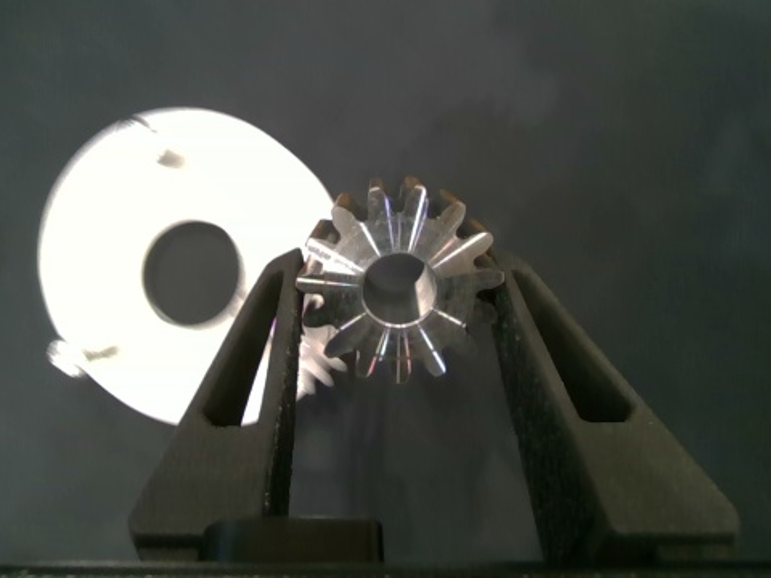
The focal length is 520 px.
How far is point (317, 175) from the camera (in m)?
0.225
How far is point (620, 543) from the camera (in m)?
0.062
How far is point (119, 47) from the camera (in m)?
0.228
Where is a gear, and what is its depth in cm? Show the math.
Position in the image: (403, 315)
Opposite edges: (314, 233), (468, 322)
Size in pixels = √((468 - 314)² + (322 - 233)²) = 178 px
True size ≈ 3.7 cm
Distance from the camera = focal length × true size / size in pixels = 520 × 3.7 / 178 = 10.8 cm
